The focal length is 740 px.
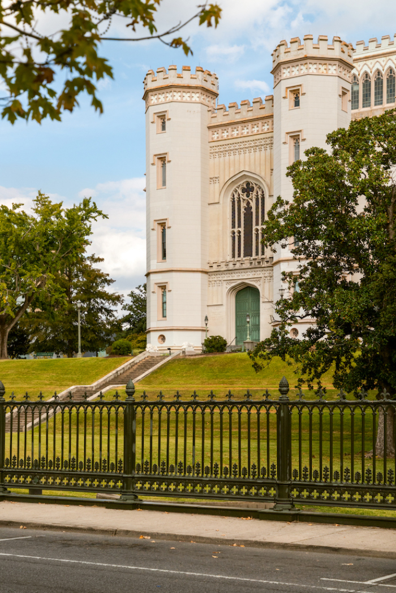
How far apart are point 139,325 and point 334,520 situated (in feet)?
195

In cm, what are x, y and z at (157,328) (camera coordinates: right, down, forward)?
(-263, 210, 4816)

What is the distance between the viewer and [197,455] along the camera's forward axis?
1942 centimetres

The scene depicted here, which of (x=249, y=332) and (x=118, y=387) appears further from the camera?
(x=249, y=332)

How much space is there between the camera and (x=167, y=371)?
132ft

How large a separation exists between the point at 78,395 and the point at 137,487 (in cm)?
2392

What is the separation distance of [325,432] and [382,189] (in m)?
8.84

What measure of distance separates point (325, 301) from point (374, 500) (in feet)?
39.5

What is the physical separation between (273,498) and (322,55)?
3962 cm

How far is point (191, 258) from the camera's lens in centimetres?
4891

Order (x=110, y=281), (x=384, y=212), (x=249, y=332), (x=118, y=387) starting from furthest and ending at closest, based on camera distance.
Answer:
(x=110, y=281) > (x=249, y=332) > (x=118, y=387) > (x=384, y=212)

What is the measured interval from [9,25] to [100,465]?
8.47m

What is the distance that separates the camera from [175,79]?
49.2 metres

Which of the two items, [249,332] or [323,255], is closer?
[323,255]

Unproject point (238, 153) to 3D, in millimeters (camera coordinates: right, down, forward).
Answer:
(2742, -9704, 50125)

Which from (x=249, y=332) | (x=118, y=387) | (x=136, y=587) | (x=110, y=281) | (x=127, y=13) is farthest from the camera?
(x=110, y=281)

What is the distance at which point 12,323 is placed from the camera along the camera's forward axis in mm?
48281

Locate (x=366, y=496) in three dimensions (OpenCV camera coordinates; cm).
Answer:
(228, 271, 1001)

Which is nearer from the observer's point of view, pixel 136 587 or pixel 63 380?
pixel 136 587

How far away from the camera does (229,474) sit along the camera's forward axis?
36.0ft

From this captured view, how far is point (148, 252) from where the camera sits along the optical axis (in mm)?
50250

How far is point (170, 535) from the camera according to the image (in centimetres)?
946

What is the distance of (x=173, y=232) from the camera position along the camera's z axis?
48.7 meters
